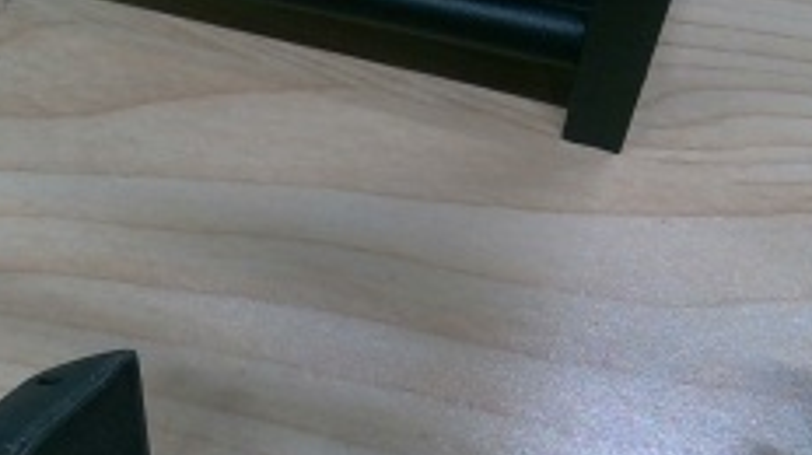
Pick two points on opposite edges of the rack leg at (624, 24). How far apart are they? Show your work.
Actual span ≈ 1.1 cm
Edges: (594, 14), (657, 35)
Span in pixels = √((657 − 594)² + (35 − 14)²) = 66 px
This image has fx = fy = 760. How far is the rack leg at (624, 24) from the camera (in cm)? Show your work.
Distance = focal length × actual span ÷ span in pixels = 760 × 1.1 ÷ 66 = 12.7 cm
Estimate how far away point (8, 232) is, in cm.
15.1
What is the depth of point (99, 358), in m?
0.087
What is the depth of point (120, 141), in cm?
16.1
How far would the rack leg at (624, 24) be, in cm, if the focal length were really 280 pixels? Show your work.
Distance = focal length × actual span ÷ span in pixels = 280 × 1.1 ÷ 66 = 4.7 cm
